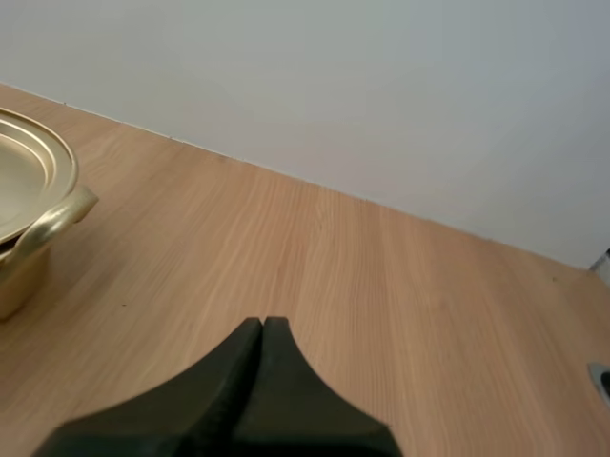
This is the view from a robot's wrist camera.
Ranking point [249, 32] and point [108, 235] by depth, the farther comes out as point [249, 32].
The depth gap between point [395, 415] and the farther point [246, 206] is 0.15 m.
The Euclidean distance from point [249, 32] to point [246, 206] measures 0.19 m.
